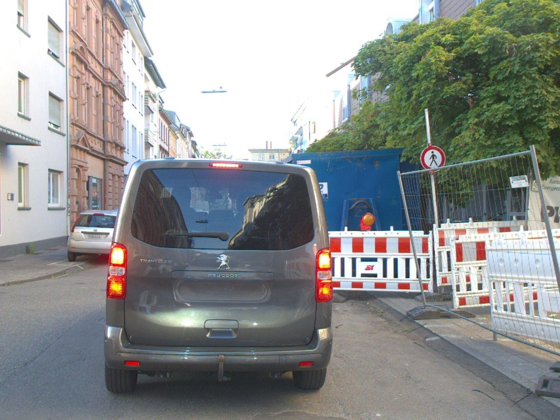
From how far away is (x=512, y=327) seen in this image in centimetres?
694

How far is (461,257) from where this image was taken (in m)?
8.87

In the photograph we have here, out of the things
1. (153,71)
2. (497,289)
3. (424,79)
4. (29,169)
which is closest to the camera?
(497,289)

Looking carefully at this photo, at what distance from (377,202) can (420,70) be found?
106 inches

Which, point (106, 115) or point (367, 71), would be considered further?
point (106, 115)

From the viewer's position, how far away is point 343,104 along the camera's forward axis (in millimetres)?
54155

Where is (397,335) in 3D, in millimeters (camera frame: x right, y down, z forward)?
(1469, 1503, 7908)

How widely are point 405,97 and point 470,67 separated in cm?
137

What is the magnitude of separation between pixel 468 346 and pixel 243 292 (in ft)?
11.0

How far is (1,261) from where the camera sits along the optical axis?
17666mm

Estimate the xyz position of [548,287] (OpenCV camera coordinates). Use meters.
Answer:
(2.71, 0.75, 6.38)

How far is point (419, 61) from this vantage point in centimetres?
1121

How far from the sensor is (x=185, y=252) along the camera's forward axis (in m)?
4.70

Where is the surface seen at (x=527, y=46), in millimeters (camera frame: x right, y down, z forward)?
(3732, -2358, 9509)

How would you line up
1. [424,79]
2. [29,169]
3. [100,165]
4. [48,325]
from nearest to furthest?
1. [48,325]
2. [424,79]
3. [29,169]
4. [100,165]

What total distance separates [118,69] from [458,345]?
110 feet

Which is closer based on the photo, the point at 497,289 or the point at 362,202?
the point at 497,289

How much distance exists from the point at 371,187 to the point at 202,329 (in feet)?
27.1

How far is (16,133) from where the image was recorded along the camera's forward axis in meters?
16.9

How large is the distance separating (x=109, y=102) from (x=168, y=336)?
31.2 metres

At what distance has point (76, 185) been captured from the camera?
26900mm

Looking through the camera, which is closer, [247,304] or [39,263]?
[247,304]

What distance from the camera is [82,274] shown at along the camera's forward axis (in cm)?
1537
